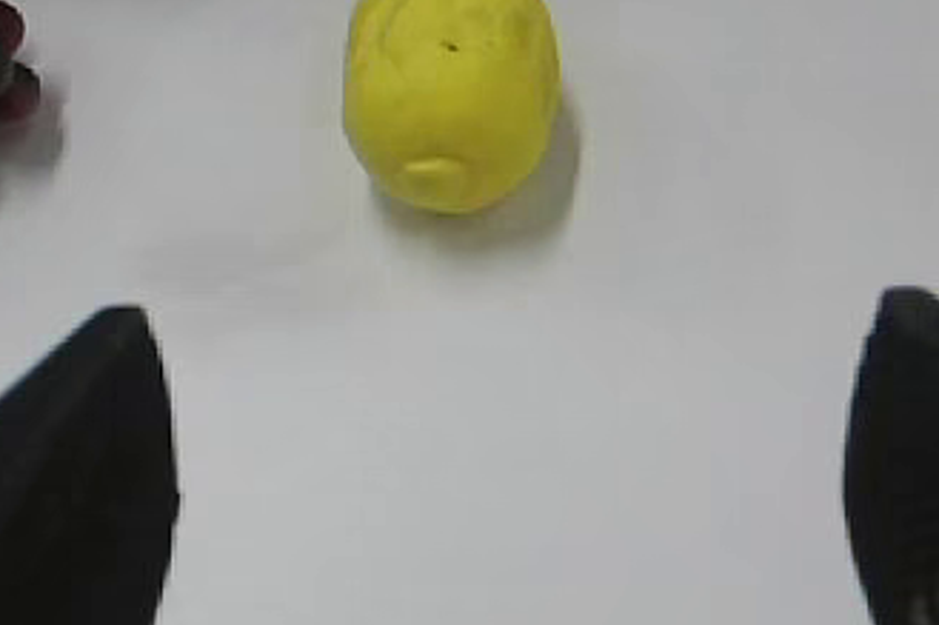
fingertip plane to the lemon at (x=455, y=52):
8.7 in.
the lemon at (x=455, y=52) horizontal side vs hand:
Left.
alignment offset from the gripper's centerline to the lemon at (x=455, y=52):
Left by 0.5 in, down by 2.1 in.
